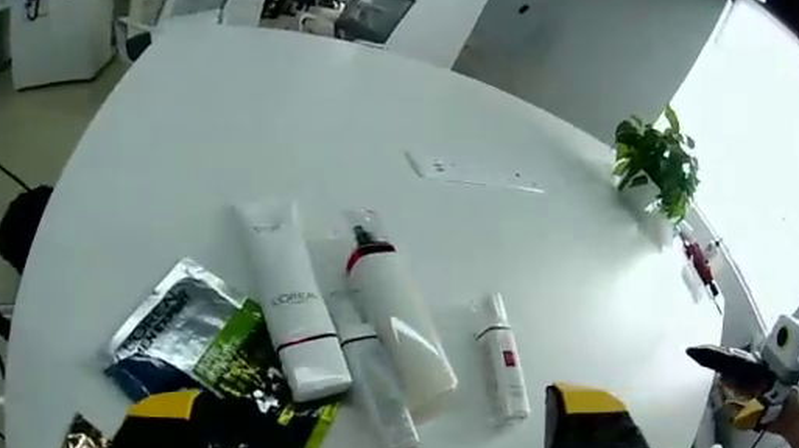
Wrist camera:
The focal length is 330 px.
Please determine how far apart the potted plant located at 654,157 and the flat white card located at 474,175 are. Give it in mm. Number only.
743
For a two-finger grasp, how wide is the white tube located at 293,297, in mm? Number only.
43
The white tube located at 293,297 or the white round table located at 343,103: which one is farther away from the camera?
white round table
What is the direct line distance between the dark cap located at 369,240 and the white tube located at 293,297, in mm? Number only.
84
